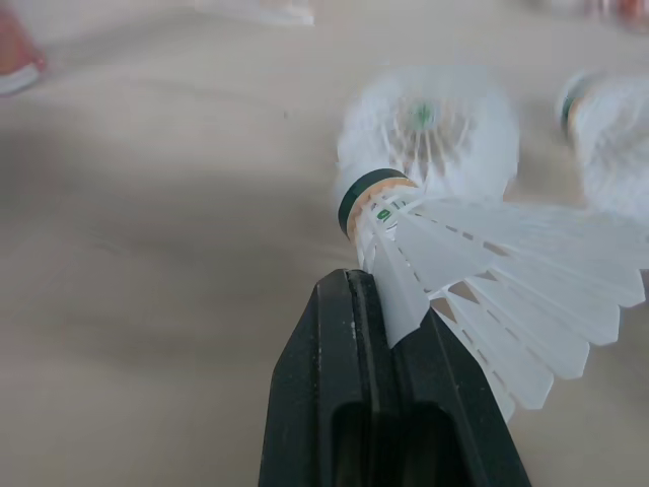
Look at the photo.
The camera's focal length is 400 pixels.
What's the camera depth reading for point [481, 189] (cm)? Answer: 15.7 cm
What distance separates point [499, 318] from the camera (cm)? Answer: 9.9 cm
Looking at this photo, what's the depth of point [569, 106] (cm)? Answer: 19.5 cm
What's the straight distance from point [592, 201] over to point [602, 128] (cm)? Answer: 3.2 cm
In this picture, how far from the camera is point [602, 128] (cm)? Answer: 17.0 cm
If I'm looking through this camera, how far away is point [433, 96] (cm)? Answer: 16.0 cm
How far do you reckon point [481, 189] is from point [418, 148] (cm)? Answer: 3.0 cm
